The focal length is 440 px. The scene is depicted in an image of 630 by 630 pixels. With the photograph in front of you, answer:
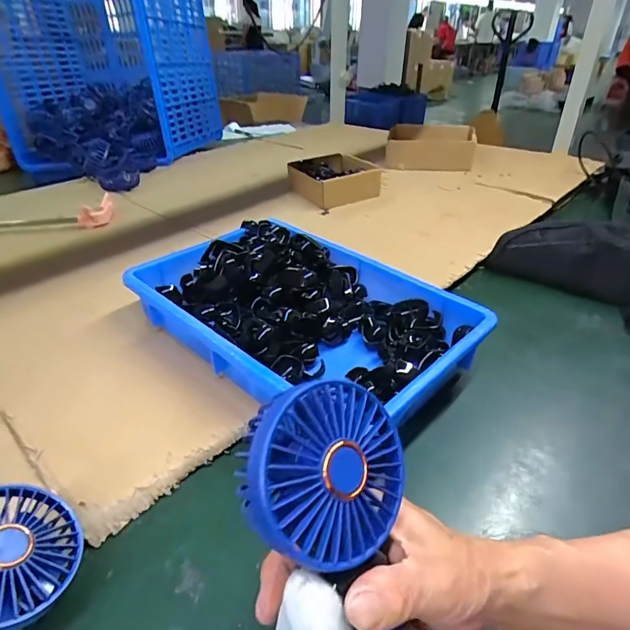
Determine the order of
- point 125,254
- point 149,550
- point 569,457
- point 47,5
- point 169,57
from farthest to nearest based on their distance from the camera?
point 47,5, point 169,57, point 125,254, point 569,457, point 149,550

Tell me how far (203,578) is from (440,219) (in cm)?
69.0

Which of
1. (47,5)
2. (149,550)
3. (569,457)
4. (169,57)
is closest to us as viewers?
(149,550)

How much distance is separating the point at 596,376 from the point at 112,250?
0.73 m

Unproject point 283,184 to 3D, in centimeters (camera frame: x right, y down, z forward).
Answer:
(-6.9, -28.4, 95.6)

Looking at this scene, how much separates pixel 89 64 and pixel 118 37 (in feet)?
0.42

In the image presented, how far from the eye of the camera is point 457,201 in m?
0.89

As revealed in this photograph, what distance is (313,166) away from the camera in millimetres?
924

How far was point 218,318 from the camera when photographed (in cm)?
50.5

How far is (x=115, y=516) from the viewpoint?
0.34 meters

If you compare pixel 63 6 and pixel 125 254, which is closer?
pixel 125 254

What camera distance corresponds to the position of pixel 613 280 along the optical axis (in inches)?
24.37

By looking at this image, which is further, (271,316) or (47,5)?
(47,5)

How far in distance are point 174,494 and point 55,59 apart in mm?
1485

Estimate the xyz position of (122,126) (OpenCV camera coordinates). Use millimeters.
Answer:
(-530, -518, 1205)

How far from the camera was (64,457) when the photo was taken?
0.37m

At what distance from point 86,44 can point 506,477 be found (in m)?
1.71

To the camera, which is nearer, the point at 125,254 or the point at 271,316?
the point at 271,316

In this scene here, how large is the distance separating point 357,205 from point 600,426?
0.56 metres

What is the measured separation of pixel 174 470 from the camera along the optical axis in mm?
375

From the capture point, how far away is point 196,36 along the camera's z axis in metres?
1.32

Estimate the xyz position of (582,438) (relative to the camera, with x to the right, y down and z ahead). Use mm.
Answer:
(273, 125, 447)

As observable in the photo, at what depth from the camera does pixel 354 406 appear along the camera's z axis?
23.2 centimetres
